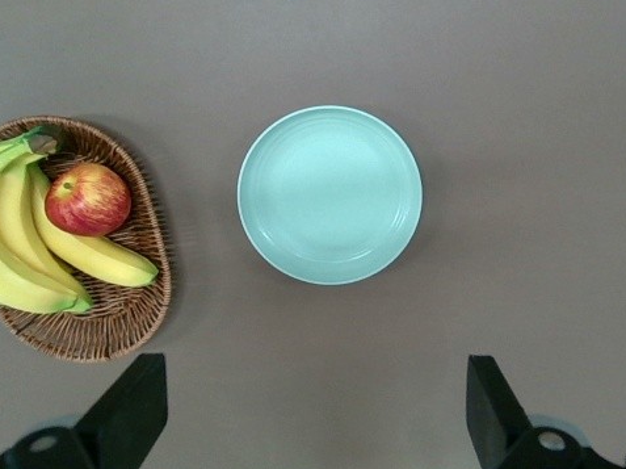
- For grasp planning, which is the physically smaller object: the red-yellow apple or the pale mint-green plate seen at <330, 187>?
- the red-yellow apple
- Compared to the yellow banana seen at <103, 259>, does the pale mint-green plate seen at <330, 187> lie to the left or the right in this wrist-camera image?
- right
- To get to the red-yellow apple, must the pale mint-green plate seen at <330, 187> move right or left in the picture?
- left
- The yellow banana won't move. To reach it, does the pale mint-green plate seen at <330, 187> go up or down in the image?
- down
